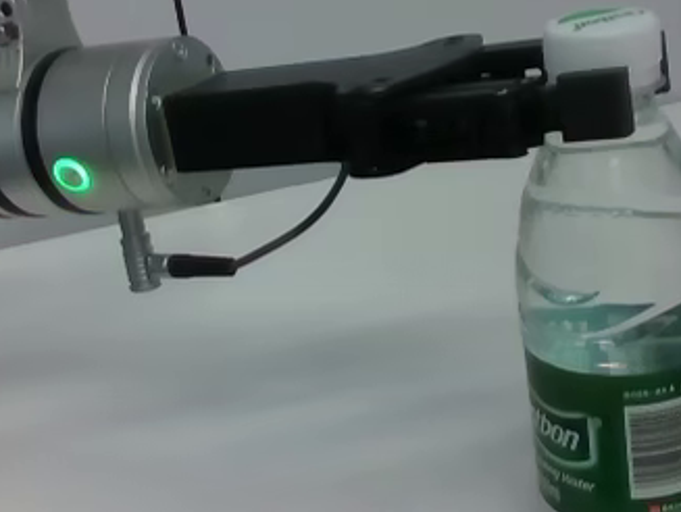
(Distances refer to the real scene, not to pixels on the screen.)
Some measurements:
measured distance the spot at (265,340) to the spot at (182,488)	122mm
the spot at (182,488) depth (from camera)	487mm
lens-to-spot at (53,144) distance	407mm
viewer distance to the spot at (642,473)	368mm
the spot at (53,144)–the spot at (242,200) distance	376mm
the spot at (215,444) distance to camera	513mm
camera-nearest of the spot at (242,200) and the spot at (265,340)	The spot at (265,340)
